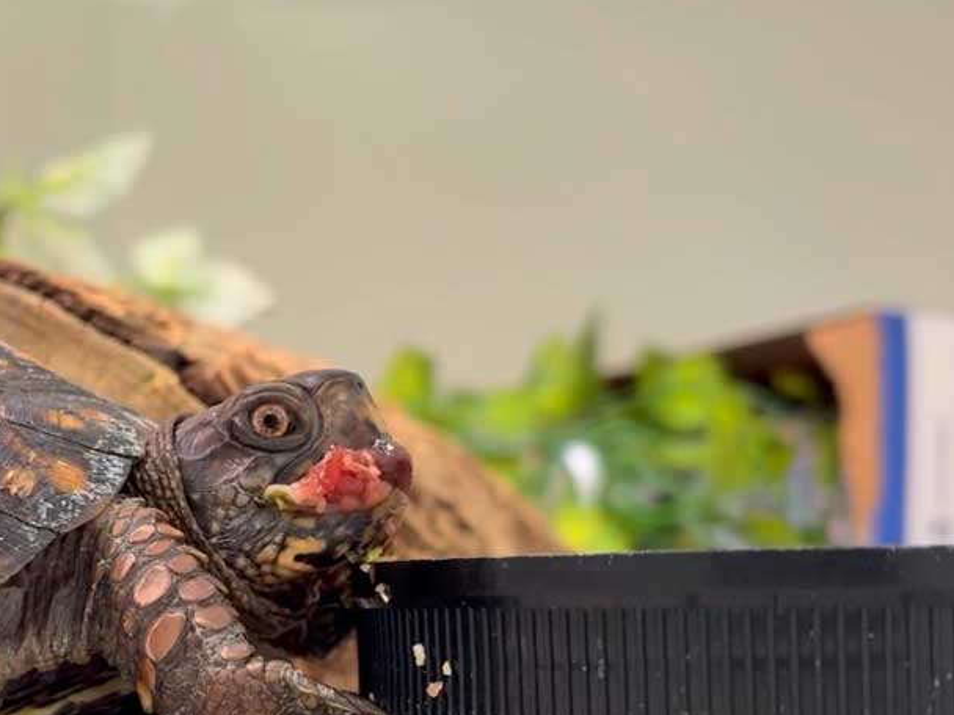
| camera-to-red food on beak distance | 18.7 cm |
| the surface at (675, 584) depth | 16.5 cm |
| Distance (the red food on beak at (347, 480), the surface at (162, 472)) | 1.8 cm |
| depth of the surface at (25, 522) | 18.3 cm |
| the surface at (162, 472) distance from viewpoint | 19.3 cm |
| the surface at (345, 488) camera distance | 18.7 cm |
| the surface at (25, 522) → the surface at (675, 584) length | 5.8 cm |
